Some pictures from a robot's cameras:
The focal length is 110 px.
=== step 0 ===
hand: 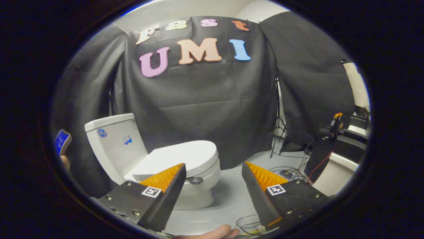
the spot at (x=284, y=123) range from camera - 108 centimeters.
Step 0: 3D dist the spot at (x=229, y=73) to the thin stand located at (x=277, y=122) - 80 centimeters.
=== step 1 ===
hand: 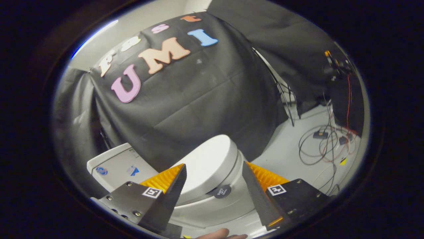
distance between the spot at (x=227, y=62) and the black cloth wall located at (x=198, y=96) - 38 centimeters.
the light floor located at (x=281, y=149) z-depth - 72 centimeters.
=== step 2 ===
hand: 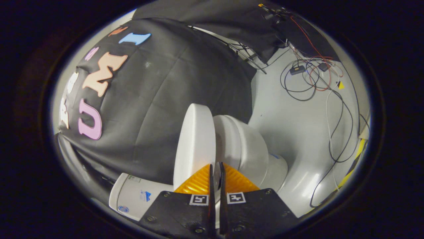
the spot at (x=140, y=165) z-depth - 61 centimeters.
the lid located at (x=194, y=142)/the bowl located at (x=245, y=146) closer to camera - The lid.
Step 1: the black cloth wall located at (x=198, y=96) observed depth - 74 centimeters.
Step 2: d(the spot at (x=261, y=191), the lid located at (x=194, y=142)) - 11 centimeters.
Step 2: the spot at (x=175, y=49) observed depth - 54 centimeters.
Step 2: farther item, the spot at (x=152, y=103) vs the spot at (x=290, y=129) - The spot at (x=152, y=103).
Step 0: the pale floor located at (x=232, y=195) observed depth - 57 centimeters.
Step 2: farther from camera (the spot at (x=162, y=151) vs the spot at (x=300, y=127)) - The spot at (x=162, y=151).
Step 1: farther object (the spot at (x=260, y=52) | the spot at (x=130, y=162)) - The spot at (x=260, y=52).
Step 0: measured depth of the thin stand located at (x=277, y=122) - 108 centimeters.
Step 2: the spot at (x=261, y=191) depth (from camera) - 7 centimeters.
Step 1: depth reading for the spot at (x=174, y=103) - 73 centimeters.
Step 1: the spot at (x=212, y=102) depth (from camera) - 74 centimeters.
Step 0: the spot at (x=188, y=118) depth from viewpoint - 85 centimeters.
